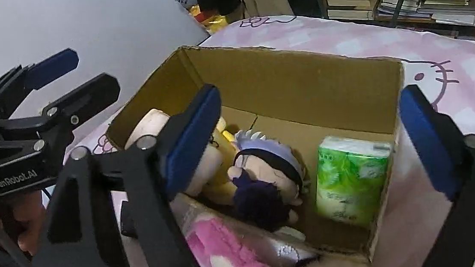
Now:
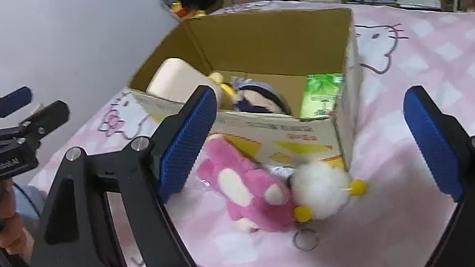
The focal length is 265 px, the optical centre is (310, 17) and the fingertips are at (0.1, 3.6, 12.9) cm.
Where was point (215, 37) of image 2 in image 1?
[217, 72]
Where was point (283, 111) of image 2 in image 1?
[297, 185]
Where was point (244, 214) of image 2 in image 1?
out of view
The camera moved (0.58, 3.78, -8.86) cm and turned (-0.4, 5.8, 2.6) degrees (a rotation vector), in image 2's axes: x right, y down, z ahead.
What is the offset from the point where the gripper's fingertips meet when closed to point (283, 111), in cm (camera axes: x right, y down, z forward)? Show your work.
Match in image 1: (297, 185)
Lens distortion: too large to triangulate
Estimated depth ~ 28.5 cm
Right of the camera ~ -3.1 cm
Down from the camera ~ 10.7 cm
Offset = (right, down, depth) - fingertips = (-3.1, 10.7, 28.5) - (0.1, 3.6, 12.9) = (-3.2, 7.1, 15.6) cm
Between the fingers? no
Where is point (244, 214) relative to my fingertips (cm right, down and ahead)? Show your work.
Match in image 1: out of view, so can't triangulate
Estimated depth ~ 18.5 cm
Right of the camera ~ -6.0 cm
Down from the camera ~ 17.9 cm
Offset = (right, down, depth) - fingertips = (-6.0, 17.9, 18.5) - (0.1, 3.6, 12.9) = (-6.1, 14.3, 5.6) cm
Between the fingers? no
